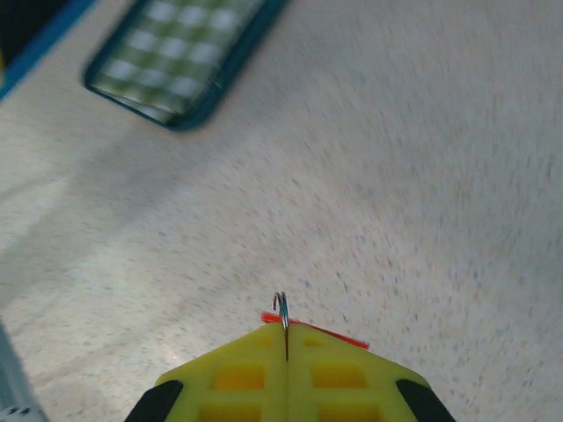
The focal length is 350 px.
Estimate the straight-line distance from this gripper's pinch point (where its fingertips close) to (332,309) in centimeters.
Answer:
18.3

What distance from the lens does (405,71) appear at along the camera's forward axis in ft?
1.032

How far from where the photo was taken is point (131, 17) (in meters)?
0.450

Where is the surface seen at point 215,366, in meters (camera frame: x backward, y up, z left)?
(-0.071, -0.031, 0.014)

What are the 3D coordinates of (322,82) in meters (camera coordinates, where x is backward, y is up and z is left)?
(-0.339, 0.131, -0.039)

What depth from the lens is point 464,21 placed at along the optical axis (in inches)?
12.30

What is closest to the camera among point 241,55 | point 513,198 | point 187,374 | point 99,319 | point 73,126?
point 187,374

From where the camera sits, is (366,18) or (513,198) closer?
(513,198)

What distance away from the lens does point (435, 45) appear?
12.35 inches

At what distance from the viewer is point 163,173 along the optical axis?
0.363 metres

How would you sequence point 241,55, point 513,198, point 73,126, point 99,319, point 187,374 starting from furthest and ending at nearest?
1. point 73,126
2. point 241,55
3. point 99,319
4. point 513,198
5. point 187,374

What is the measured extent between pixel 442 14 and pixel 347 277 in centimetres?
26.4

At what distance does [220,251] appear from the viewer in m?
0.314

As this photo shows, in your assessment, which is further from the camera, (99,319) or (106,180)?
(106,180)

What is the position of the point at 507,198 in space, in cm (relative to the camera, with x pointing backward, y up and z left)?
(-25.4, 1.2, -16.7)

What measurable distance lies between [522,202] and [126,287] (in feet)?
1.139

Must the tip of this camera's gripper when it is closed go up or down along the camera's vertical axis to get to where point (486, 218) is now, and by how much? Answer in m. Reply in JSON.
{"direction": "up", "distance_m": 0.032}

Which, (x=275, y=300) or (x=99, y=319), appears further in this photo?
(x=99, y=319)

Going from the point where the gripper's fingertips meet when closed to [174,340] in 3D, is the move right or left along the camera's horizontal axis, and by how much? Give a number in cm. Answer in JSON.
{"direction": "left", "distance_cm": 9.6}

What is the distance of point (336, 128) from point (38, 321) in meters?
0.358

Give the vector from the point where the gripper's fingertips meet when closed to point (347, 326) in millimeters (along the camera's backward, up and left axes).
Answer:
(-167, -50, -48)

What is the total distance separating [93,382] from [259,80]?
1.097 feet

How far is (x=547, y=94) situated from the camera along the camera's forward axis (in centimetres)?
26.9

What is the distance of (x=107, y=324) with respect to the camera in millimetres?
324

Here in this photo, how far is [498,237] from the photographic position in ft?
0.813

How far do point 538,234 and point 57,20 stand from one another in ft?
2.310

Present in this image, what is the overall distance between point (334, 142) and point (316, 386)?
0.881ft
